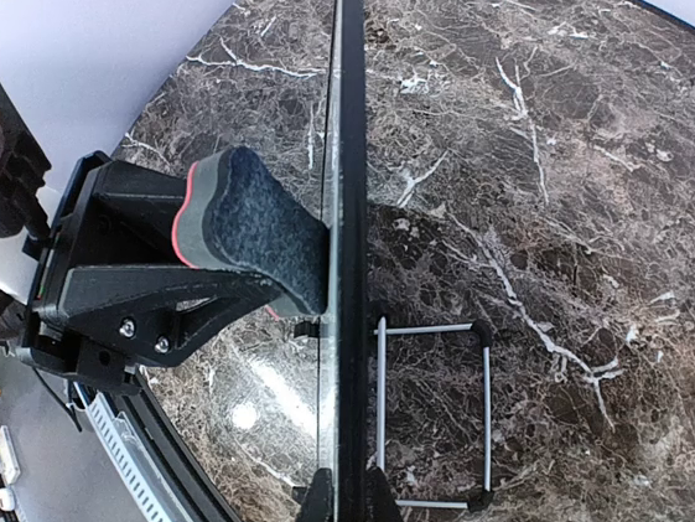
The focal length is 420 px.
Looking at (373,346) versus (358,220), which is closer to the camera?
(358,220)

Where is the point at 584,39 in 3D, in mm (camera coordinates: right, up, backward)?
(247, 233, -356)

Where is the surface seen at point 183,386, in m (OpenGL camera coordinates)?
(-0.182, -0.139, -0.435)

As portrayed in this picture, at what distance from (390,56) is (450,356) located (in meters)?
0.329

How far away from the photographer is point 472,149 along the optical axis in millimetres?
376

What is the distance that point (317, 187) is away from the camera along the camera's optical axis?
43.1 cm

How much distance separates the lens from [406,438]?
0.332 meters

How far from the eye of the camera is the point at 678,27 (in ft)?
1.029

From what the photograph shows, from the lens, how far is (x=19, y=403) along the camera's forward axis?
0.578m

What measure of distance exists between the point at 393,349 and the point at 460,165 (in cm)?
17.7

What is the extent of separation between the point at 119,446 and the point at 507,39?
66.4cm

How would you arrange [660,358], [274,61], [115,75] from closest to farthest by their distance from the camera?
[660,358], [274,61], [115,75]

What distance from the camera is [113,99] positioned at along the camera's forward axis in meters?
0.605

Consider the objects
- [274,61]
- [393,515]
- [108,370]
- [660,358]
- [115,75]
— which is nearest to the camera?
[393,515]

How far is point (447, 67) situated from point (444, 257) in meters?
0.208

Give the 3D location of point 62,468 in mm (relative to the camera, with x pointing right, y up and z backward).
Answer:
(-435, -313, -492)

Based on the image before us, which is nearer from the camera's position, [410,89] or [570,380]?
[570,380]

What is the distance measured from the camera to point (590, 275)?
30.7cm

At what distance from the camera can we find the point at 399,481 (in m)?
0.324

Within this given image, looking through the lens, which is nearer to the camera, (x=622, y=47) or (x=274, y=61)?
(x=622, y=47)

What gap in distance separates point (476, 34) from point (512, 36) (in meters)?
0.040

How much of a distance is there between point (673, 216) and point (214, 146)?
1.677 feet

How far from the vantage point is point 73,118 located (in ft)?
1.873
